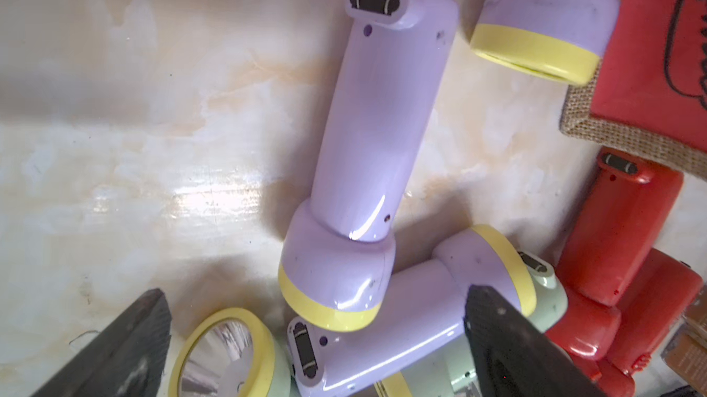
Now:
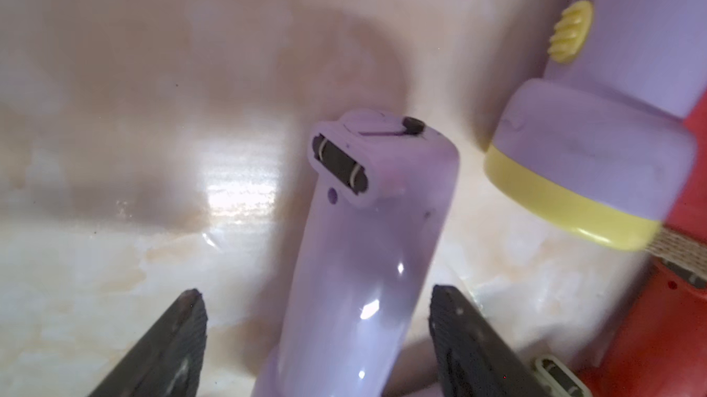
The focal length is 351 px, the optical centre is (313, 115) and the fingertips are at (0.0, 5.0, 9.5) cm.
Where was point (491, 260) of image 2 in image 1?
[473, 146]
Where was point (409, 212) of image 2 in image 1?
[426, 32]
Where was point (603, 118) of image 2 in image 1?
out of view
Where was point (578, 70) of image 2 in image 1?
out of view
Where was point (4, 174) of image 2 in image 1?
[109, 11]
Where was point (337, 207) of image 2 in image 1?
[370, 40]
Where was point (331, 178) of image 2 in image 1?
[366, 16]
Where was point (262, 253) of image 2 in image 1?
[298, 115]
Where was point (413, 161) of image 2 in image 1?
out of view
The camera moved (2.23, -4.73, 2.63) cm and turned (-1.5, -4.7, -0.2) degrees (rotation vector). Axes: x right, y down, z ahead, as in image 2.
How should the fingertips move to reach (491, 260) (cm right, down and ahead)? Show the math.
Same point in image 1: (473, 146)
Lens distortion: small
Corrected for the turn = (473, 146) rotated by (1.5, 4.7, 0.2) degrees = (509, 139)
Disparity in y = 139 − 260 = -121 px
Pixels from centre = 139 − 115 = 24 px
Depth = (focal length × move down − pixels from centre × move ahead) / disparity = (351 × (-4.73) − 24 × 2.63) / (-121) = (-1660.23 − 63.12) / (-121) = -1723.35 / (-121) = 14.2 cm
Right of the camera ≈ 7.2 cm
Down from the camera ≈ 5.5 cm
From the fingertips = (right, down, depth) − fingertips = (7.2, 5.5, 14.2) − (0.0, 5.0, 9.5) = (7.2, 0.5, 4.7) cm
Between the fingers? no
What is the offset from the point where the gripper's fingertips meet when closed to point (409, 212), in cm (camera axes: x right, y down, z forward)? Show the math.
Same point in image 1: (426, 32)
Lens distortion: small
Corrected for the turn = (426, 32) rotated by (1.5, 4.7, 0.2) degrees = (460, 20)
Disparity in y = 20 − 212 = -192 px
Pixels from centre = 20 − 115 = -95 px
Depth = (focal length × move down − pixels from centre × move ahead) / disparity = (351 × (-4.73) − (-95) × 2.63) / (-192) = (-1660.23 − (-249.85)) / (-192) = -1410.38 / (-192) = 7.3 cm
Right of the camera = (x − centre x) × depth / focal length = (409 − 313) × 7.3 / 351 = 2.0 cm
Down from the camera = (y − centre y) × depth / focal length = (212 − 115) × 7.3 / 351 = 2.0 cm
From the fingertips = (right, down, depth) − fingertips = (2.0, 2.0, 7.3) − (0.0, 5.0, 9.5) = (2.0, -3.0, -2.2) cm
Between the fingers? no
